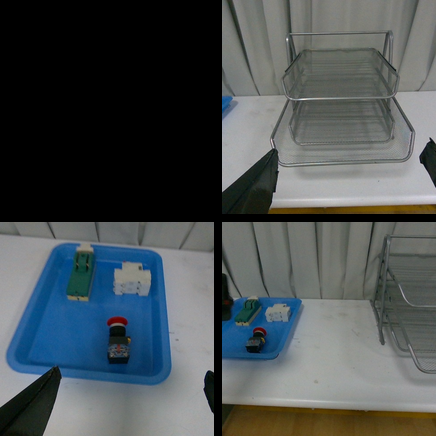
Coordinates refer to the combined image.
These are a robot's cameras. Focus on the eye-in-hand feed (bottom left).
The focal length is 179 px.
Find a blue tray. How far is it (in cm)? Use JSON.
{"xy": [55, 333], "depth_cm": 34.1}
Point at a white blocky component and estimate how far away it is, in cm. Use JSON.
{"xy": [132, 279], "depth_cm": 37.5}
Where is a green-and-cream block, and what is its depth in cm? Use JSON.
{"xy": [79, 273], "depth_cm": 38.8}
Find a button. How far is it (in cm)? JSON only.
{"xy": [118, 340], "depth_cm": 29.8}
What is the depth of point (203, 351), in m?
0.332
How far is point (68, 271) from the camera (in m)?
0.428
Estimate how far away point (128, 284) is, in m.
0.380
